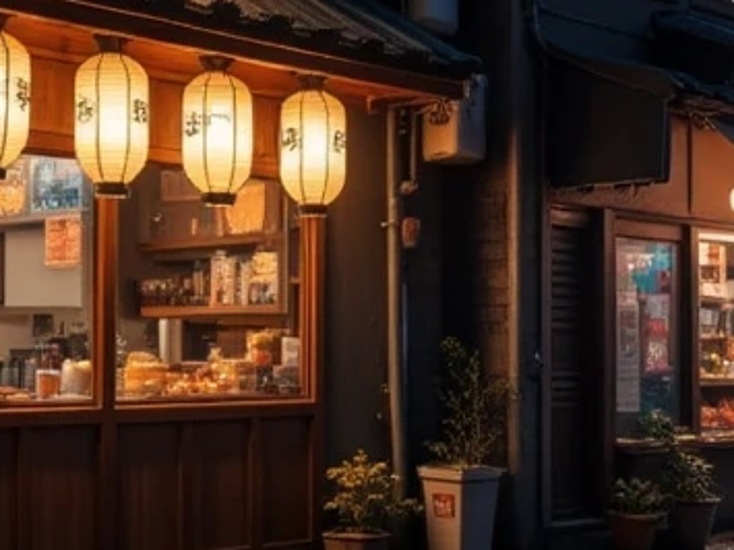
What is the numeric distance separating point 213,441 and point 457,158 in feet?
9.96

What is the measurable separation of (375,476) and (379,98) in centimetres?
292

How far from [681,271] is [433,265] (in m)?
3.25

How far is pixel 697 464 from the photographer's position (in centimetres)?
1485

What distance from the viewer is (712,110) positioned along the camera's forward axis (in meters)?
14.7

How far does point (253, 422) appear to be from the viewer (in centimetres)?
1261

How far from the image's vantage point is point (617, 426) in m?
15.0

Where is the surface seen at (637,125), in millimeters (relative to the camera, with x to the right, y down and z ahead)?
(2209, -1222, 13389)

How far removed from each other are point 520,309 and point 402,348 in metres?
1.16

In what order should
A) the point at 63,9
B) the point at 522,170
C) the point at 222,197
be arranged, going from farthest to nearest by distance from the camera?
1. the point at 522,170
2. the point at 222,197
3. the point at 63,9

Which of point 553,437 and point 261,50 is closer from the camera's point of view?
point 261,50

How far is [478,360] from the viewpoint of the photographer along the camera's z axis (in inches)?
539

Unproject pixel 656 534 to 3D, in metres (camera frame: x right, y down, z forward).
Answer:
(2.55, 2.28, 14.51)

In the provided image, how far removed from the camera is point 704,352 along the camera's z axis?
54.6ft

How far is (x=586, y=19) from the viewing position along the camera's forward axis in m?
14.8

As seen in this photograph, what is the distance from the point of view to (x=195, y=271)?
530 inches

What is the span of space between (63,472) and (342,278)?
2.89 meters

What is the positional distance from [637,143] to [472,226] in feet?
5.24

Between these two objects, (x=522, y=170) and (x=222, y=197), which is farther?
(x=522, y=170)

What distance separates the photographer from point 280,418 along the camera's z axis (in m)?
12.8

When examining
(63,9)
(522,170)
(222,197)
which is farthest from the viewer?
(522,170)

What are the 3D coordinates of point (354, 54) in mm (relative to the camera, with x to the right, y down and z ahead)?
(-85, -1530, 11428)

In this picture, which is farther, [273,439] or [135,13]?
[273,439]
